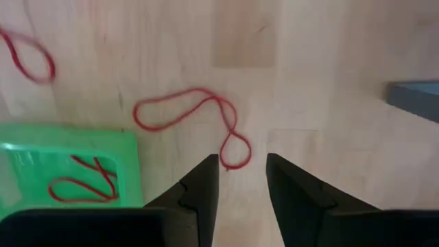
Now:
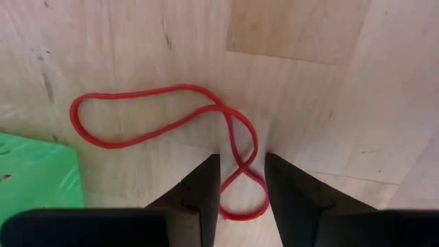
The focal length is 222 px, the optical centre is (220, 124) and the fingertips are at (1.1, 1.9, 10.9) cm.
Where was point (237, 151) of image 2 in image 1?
[227, 122]
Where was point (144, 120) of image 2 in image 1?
[173, 111]
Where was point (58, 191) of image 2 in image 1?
[126, 166]
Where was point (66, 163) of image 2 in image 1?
[129, 145]
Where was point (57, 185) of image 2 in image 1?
[125, 161]
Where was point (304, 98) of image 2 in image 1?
[257, 86]
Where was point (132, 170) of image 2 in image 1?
[167, 144]
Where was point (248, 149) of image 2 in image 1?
[232, 120]
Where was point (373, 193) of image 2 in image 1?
[312, 138]
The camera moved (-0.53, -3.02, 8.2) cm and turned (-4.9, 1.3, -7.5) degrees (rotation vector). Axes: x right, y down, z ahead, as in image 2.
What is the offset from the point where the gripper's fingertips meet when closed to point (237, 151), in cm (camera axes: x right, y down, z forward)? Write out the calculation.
In image 1: (227, 122)
Lens distortion: small
Without the rotation = (227, 122) rotated by (4.9, -1.3, 7.5) degrees = (223, 104)
Parallax in y = 104 − 151 = -47 px
Pixels from centre = 104 − 124 = -20 px
Depth = (focal length × move down − pixels from centre × move ahead) ÷ parallax = (222 × (-3.02) − (-20) × 8.2) ÷ (-47) = (-670.44 − (-164)) ÷ (-47) = -506.44 ÷ (-47) = 10.8 cm
Right of the camera = (x − centre x) × depth ÷ focal length = (237 − 220) × 10.8 ÷ 222 = 0.8 cm
Down from the camera = (y − centre y) × depth ÷ focal length = (151 − 124) × 10.8 ÷ 222 = 1.3 cm
From the fingertips = (right, down, depth) − fingertips = (0.8, 1.3, 10.8) − (1.1, 1.9, 10.9) = (-0.3, -0.6, -0.1) cm
If I closed now, would that point be between the fingertips? yes
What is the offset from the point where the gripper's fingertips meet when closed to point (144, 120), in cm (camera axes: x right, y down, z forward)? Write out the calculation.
In image 1: (173, 111)
Lens distortion: small
Without the rotation = (173, 111) rotated by (4.9, -1.3, 7.5) degrees = (171, 85)
Parallax in y = 85 − 120 = -35 px
Pixels from centre = 85 − 124 = -39 px
Depth = (focal length × move down − pixels from centre × move ahead) ÷ parallax = (222 × (-3.02) − (-39) × 8.2) ÷ (-35) = (-670.44 − (-319.8)) ÷ (-35) = -350.64 ÷ (-35) = 10.0 cm
Right of the camera = (x − centre x) × depth ÷ focal length = (144 − 220) × 10.0 ÷ 222 = -3.4 cm
Down from the camera = (y − centre y) × depth ÷ focal length = (120 − 124) × 10.0 ÷ 222 = -0.2 cm
From the fingertips = (right, down, depth) − fingertips = (-3.4, -0.2, 10.0) − (1.1, 1.9, 10.9) = (-4.5, -2.1, -0.9) cm
If I closed now, would that point be between the fingertips? no
